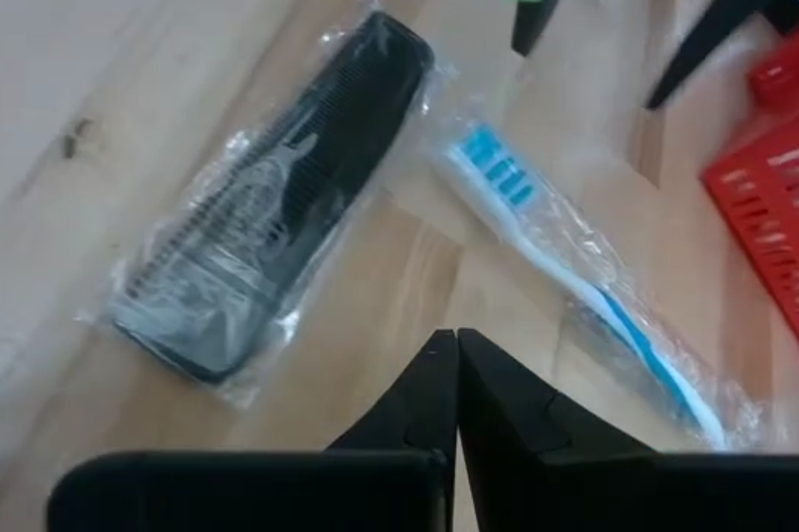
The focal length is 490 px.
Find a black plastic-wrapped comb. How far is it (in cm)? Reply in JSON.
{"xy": [196, 305], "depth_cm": 11.1}
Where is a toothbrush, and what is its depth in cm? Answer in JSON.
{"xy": [499, 188], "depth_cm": 15.4}
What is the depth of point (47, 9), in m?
0.111
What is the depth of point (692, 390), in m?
0.183
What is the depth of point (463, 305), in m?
0.149
